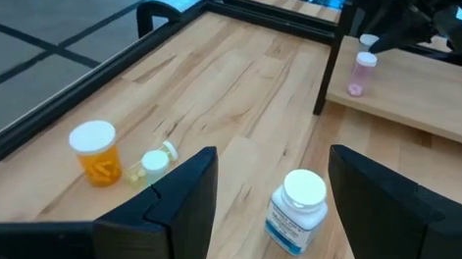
<question>To pass between the small white-capped bottle near (296,208) and the pink vial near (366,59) without going around either, which side of the pink vial should the fingers skim past, left or right?</question>
<answer>left</answer>
<question>Which side of the small white-capped bottle near (296,208), left or right from the camera's view, is farther from the pink vial for a hand to reach in?</question>
<answer>left</answer>
<question>If pixels are streamed from the bottom row upward, does the small white-capped bottle near (296,208) arrive after the pink vial?</question>
<answer>no</answer>
<question>Assuming they are the same real size, which would fill more of this camera's frame, the pink vial or the small white-capped bottle near (296,208)?</question>
<answer>the small white-capped bottle</answer>
<question>Using a depth slice that isolates whichever of the pink vial and the small white-capped bottle near (296,208) is nearer, would the slice contain the small white-capped bottle near (296,208)?</question>
<answer>yes</answer>
